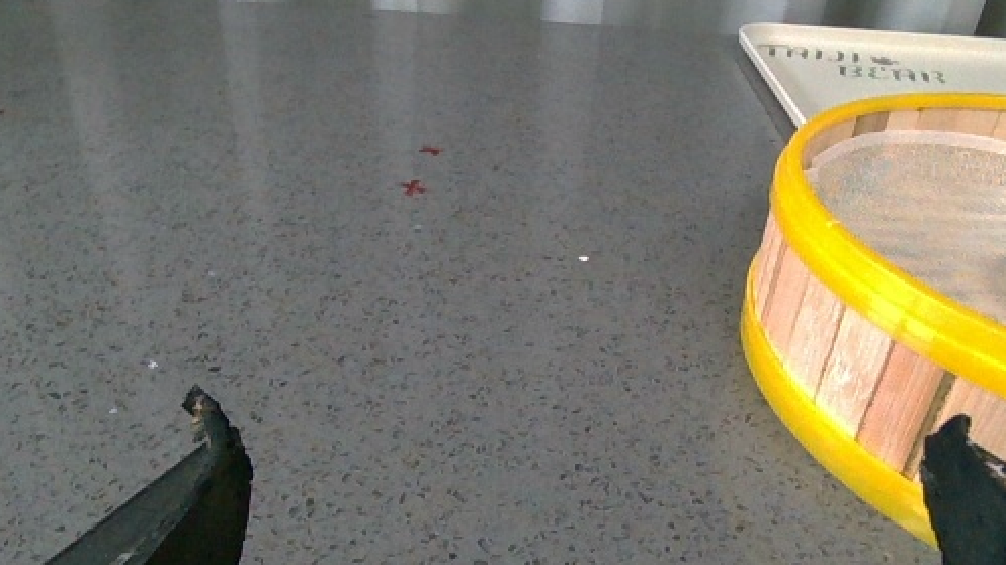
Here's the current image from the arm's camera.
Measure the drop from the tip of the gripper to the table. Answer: The tips are 4.3 inches up.
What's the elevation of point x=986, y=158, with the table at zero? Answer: Its height is 1.7 inches.
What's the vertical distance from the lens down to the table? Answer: It's 7.0 inches up.
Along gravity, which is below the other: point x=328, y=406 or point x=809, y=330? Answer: Point x=328, y=406 is lower.
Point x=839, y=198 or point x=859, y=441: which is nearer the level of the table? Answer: It's point x=859, y=441.
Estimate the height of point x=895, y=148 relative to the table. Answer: It's 1.9 inches up.
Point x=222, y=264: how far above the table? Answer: It's 0.0 inches up.
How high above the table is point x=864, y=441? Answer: Its height is 0.7 inches.
